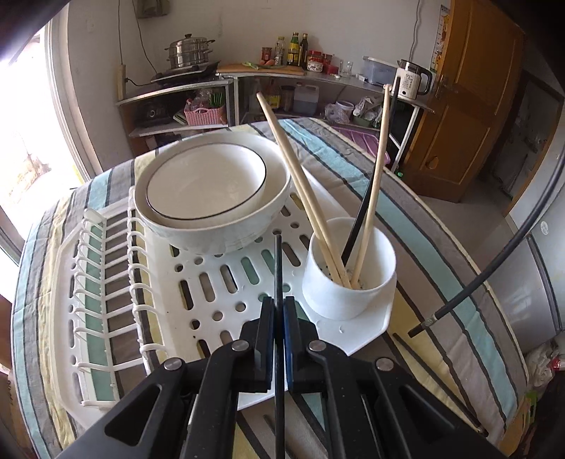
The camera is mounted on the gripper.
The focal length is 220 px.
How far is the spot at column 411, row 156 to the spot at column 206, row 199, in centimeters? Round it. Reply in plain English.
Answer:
distance from the spot at column 411, row 156 to the spot at column 206, row 199 is roughly 152 centimeters
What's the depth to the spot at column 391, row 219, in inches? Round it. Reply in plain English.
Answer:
The spot at column 391, row 219 has a depth from the camera of 11 inches.
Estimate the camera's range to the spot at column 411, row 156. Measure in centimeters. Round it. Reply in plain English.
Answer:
The z-distance from the camera to the spot at column 411, row 156 is 121 centimeters.
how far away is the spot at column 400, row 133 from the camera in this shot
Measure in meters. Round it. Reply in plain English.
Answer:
The spot at column 400, row 133 lies at roughly 1.12 meters from the camera.
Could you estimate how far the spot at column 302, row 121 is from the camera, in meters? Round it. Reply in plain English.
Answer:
The distance between the lens and the spot at column 302, row 121 is 0.45 meters.
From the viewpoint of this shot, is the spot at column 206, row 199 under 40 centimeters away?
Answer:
Yes.
